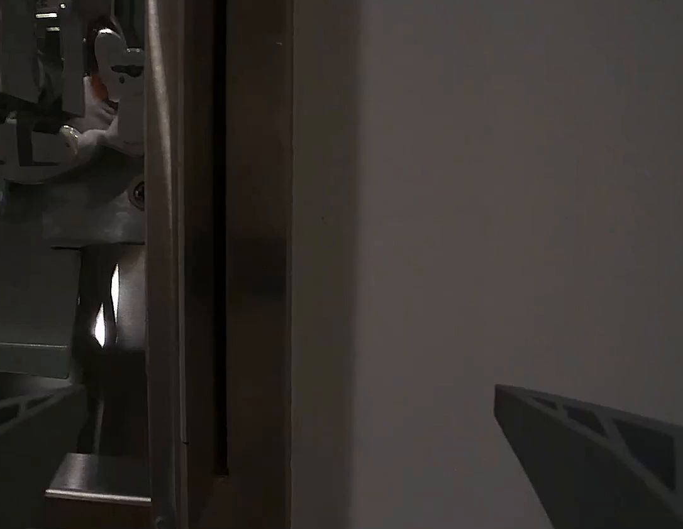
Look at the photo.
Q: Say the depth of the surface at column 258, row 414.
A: roughly 23.2 centimetres
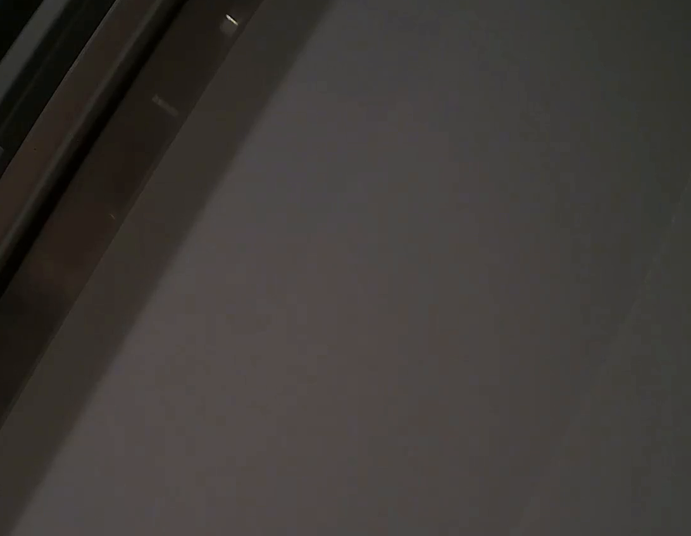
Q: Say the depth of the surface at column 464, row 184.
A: roughly 31.1 centimetres
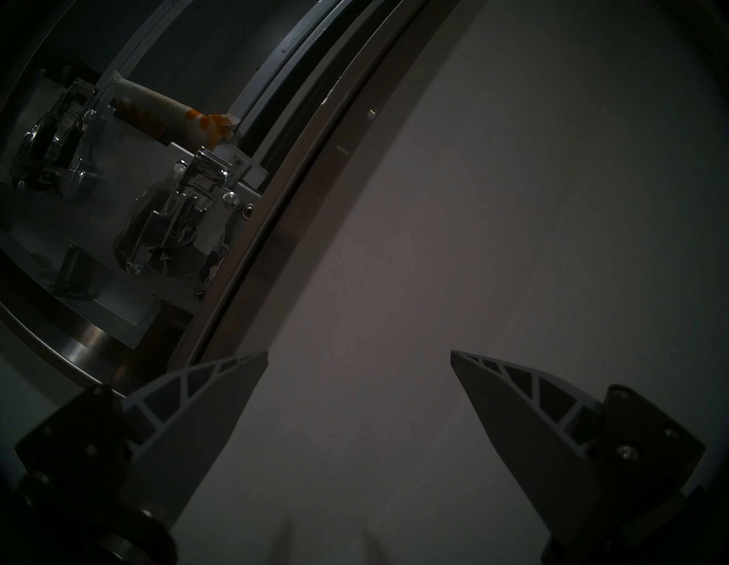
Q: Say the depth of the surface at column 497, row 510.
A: roughly 27.8 centimetres
